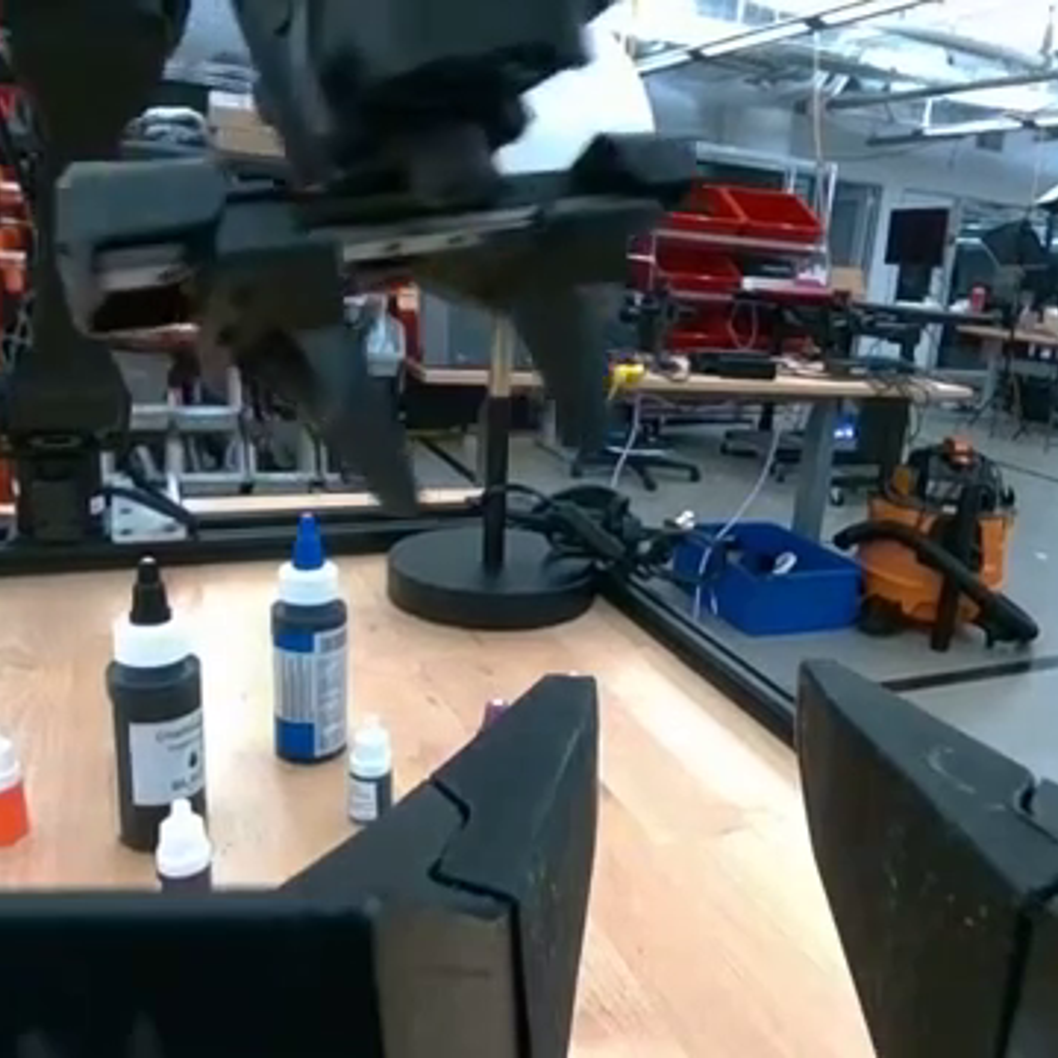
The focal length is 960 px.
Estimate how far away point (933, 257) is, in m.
4.709
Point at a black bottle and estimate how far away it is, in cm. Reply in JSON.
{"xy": [154, 686], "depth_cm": 37.3}
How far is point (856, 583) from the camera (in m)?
2.892
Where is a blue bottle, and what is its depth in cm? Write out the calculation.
Location: (312, 612)
Edge pixels: (308, 515), (308, 762)
Span in pixels = 762 - 515 = 247 px
Real span ≈ 12.1 cm
Depth = focal length · real span / span in pixels = 960 · 12.1 / 247 = 47.0 cm
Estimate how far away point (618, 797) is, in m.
0.457
